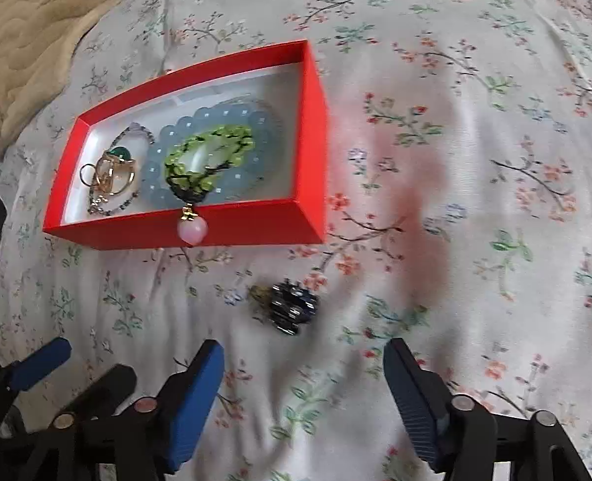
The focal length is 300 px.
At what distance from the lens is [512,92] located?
140mm

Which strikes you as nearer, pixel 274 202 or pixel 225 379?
pixel 274 202

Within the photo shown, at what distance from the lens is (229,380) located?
0.482 ft

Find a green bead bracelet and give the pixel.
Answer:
[204,150]

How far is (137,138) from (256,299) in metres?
0.129

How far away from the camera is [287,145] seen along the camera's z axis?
0.134 m

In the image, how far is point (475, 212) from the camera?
0.131m

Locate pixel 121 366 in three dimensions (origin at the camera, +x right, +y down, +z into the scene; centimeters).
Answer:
(-9.1, 6.3, 12.8)

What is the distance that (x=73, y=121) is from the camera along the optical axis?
294 mm

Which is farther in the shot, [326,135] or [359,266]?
[326,135]

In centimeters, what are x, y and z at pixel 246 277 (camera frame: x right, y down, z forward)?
(-2.7, 2.0, 16.1)

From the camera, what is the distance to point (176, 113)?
164mm

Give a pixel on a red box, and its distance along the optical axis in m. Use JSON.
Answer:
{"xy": [123, 236], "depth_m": 0.159}

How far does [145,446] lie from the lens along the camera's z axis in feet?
0.181

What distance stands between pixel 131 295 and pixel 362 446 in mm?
167

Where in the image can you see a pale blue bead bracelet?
(229, 115)

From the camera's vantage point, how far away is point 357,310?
0.457 ft

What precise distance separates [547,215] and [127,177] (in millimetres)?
238

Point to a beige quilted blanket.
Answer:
(8, 57)

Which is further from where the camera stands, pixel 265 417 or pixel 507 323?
pixel 265 417

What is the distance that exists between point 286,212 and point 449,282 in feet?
0.257
